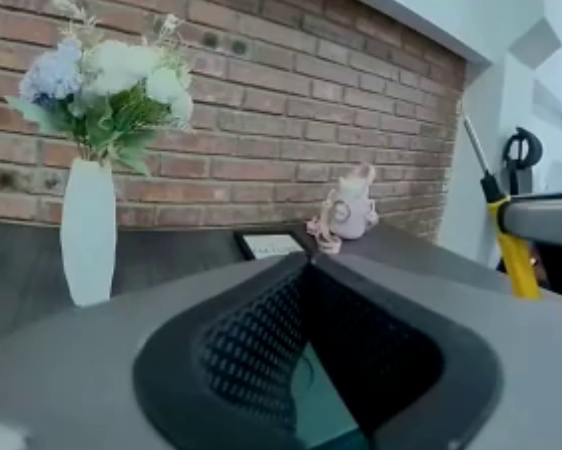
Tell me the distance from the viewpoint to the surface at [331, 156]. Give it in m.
I'd say 0.861 m.
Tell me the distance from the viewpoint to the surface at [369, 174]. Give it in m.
I'd say 0.758 m.
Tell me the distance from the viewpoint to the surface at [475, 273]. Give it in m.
I'd say 0.687 m.
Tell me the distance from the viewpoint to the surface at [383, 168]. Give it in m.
I'd say 0.995 m.
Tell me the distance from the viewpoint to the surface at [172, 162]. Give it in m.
I'd say 0.649 m.
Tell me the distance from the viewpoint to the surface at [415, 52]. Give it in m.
I'd say 0.884 m.
